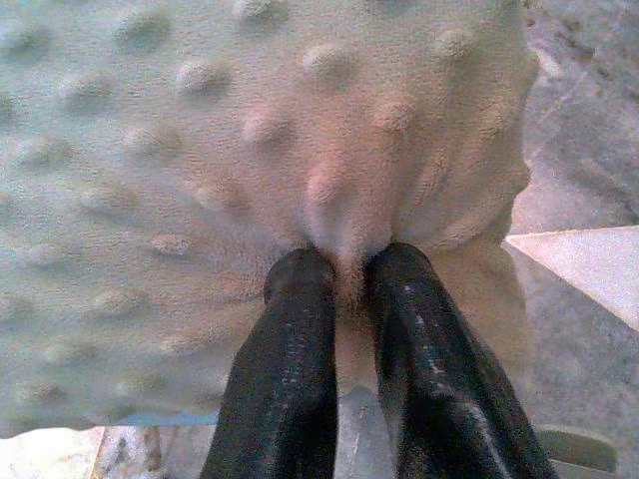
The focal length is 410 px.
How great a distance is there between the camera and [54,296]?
102 millimetres

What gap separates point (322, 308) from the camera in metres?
0.071

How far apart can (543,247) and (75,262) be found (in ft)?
1.522

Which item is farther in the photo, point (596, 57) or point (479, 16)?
point (596, 57)

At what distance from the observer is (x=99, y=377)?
0.371 ft

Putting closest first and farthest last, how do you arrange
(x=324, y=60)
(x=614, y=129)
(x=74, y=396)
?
(x=324, y=60) → (x=74, y=396) → (x=614, y=129)

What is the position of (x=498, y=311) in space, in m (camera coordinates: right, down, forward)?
(0.054, 0.023, 0.124)

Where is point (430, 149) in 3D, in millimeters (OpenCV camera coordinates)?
(24, -19, 90)

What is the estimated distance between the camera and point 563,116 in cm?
48.5

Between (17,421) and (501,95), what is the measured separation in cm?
15.6

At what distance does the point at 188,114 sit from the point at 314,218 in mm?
35

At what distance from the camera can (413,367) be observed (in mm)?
62

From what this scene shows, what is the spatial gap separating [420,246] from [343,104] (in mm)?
43

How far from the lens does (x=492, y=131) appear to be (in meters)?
0.095

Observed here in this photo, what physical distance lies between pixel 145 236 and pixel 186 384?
4.5 cm

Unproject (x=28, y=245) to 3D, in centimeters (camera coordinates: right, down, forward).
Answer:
(-7.0, 0.3, 9.8)

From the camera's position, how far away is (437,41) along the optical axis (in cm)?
8.2

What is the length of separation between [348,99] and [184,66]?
0.114ft

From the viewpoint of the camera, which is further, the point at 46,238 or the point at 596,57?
the point at 596,57

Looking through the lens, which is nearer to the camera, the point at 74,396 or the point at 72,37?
the point at 72,37

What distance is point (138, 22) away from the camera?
0.084m

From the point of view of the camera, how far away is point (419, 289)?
0.241 ft

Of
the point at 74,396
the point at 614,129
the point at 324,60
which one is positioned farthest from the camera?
the point at 614,129
